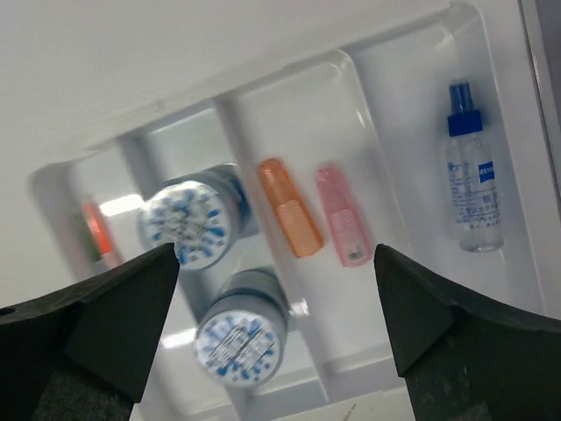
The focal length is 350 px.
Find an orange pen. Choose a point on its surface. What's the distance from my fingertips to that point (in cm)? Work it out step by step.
Where the fingertips would meet: at (274, 252), depth ≈ 14.9 cm
Orange pen: at (302, 234), depth ≈ 28.2 cm
Ahead = object depth − fingertip depth = 28.2 − 14.9 = 13.3 cm
Right of the fingertips ≈ 1.8 cm
Down from the fingertips ≈ 0.3 cm
Straight-line distance = √(ahead² + right² + down²) = √(13.3² + 1.8² + 0.3²) = 13.4 cm
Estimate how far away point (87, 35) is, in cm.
27.6
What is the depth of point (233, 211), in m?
0.229
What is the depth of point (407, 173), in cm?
27.8
